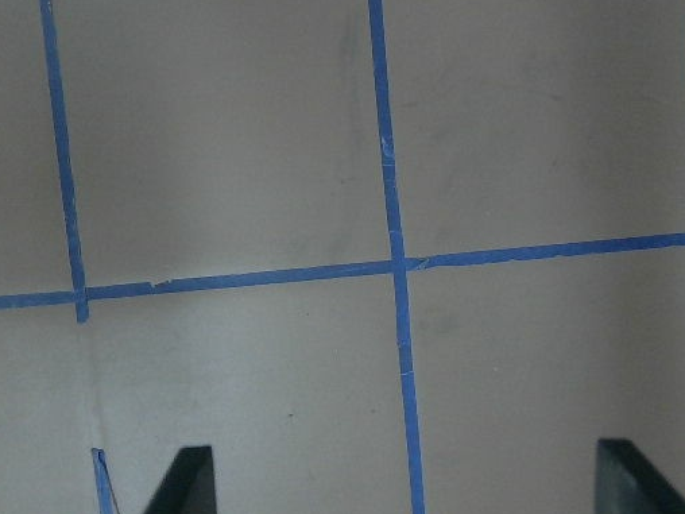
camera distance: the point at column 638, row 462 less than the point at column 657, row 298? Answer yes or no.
yes

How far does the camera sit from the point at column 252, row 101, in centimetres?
approx. 46.8 centimetres

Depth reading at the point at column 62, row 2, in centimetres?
approx. 46.2 centimetres

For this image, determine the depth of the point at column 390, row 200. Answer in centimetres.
approx. 47.6 centimetres

